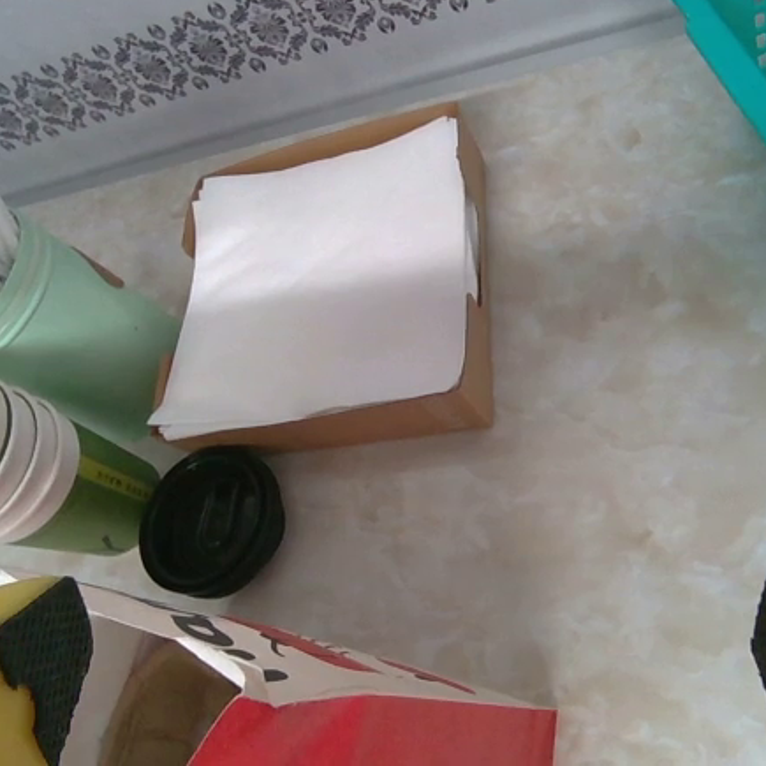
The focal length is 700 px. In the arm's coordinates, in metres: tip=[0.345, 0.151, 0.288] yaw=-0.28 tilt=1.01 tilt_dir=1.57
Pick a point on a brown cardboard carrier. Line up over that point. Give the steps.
Brown cardboard carrier: at (460, 409)
Spot straight below the gripper: (657, 693)
Offset right in the image ≈ -0.078 m
Offset up in the image ≈ 0.141 m
Image right, in the arm's axes = (cos(yaw), sin(yaw)) = (cos(-0.28), sin(-0.28)) = (0.961, -0.276)
Image up, in the arm's axes = (-sin(yaw), cos(yaw)) = (0.276, 0.961)
Move = offset right · image right + offset up · image up = -0.078 · (0.961, -0.276) + 0.141 · (0.276, 0.961) = (-0.036, 0.157) m
Goal = tip + move = (0.345, 0.151) + (-0.036, 0.157) = (0.309, 0.308) m
Length of the move = √((-0.036)² + 0.157²) = 0.161 m
Lined up before moving (within 0.02 m)? 0.161 ≥ 0.02, so no
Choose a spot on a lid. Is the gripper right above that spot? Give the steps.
Lid: at (213, 523)
Spot straight below the gripper: (657, 693)
Offset right in the image ≈ -0.244 m
Offset up in the image ≈ 0.097 m
Image right, in the arm's axes = (cos(yaw), sin(yaw)) = (cos(-0.28), sin(-0.28)) = (0.961, -0.276)
Image up, in the arm's axes = (-sin(yaw), cos(yaw)) = (0.276, 0.961)
Move = offset right · image right + offset up · image up = -0.244 · (0.961, -0.276) + 0.097 · (0.276, 0.961) = (-0.208, 0.161) m
Goal = tip + move = (0.345, 0.151) + (-0.208, 0.161) = (0.137, 0.312) m
Length of the move = √((-0.208)² + 0.161²) = 0.263 m
Lined up (within 0.02 m)? 0.263 ≥ 0.02, so no
